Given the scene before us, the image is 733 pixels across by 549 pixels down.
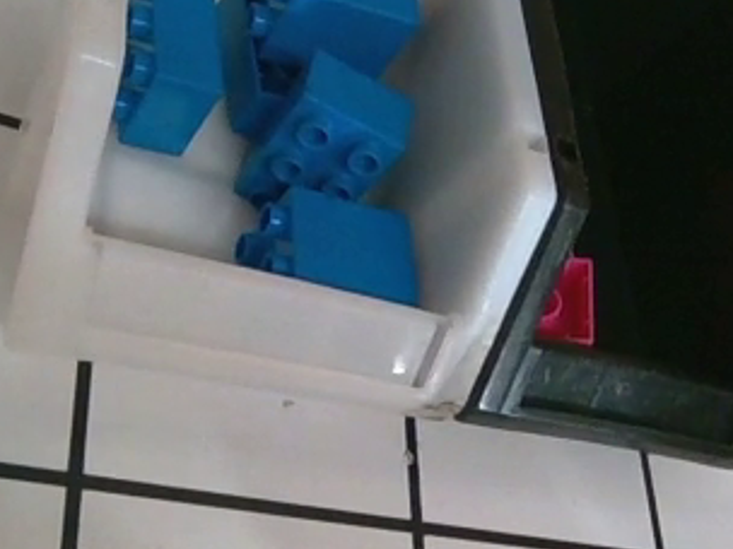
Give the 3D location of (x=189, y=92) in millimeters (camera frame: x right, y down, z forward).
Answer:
(-48, -48, 262)

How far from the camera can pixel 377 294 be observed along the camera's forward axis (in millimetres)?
257

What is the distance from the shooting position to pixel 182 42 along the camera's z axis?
0.868 feet

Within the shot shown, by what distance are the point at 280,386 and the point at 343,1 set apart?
109 millimetres

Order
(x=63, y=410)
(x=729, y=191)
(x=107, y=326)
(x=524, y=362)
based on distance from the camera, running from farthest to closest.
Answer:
(x=729, y=191) → (x=524, y=362) → (x=63, y=410) → (x=107, y=326)

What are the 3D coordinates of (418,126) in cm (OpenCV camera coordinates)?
(1.5, -4.3, 29.2)

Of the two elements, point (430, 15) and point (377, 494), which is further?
point (430, 15)

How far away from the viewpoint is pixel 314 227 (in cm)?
25.8

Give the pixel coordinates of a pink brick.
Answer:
(565,299)

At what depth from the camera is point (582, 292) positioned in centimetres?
30.6

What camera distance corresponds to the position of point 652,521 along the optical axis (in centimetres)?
32.3

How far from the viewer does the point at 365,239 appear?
26.6 centimetres

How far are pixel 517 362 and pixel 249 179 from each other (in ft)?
0.309

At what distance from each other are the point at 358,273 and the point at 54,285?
84 mm

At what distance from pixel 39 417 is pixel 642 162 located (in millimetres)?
253

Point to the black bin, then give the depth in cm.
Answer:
[661, 167], 37.1 cm

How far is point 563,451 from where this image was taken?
316 mm

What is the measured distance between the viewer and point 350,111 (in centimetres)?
26.2

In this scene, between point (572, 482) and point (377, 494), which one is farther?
point (572, 482)
